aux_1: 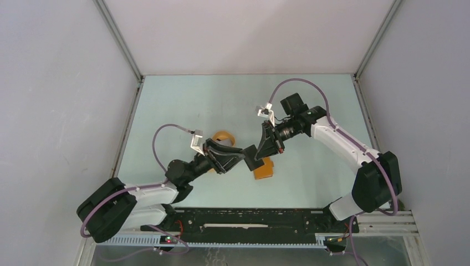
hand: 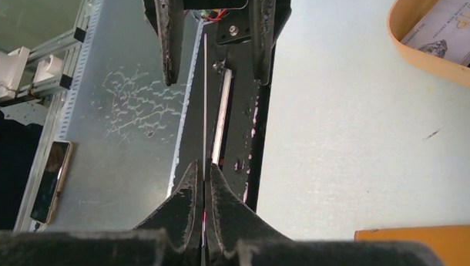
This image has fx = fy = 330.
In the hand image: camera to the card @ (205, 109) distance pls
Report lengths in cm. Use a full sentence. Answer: The z-distance from the camera to the card @ (205, 109) is 46.2 cm.
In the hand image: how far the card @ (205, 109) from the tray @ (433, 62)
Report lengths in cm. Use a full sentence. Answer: The estimated distance from the tray @ (433, 62) to the card @ (205, 109) is 27.0 cm.
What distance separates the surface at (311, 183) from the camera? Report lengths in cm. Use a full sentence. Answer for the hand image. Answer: From where the picture was taken, the surface at (311, 183) is about 35.2 cm away.
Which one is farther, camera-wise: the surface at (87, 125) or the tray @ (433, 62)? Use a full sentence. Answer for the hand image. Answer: Ranking the surface at (87, 125) and the tray @ (433, 62) by depth, the farther comes out as the surface at (87, 125).
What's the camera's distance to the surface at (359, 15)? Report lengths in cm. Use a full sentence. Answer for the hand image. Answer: The surface at (359, 15) is at a depth of 38.1 cm.
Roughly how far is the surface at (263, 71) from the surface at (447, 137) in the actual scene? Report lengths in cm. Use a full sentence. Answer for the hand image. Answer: A straight line from the surface at (263, 71) to the surface at (447, 137) would be 23.6 cm long.
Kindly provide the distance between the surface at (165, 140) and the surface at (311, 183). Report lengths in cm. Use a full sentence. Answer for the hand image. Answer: The 3D distance between the surface at (165, 140) and the surface at (311, 183) comes to 23.3 cm.
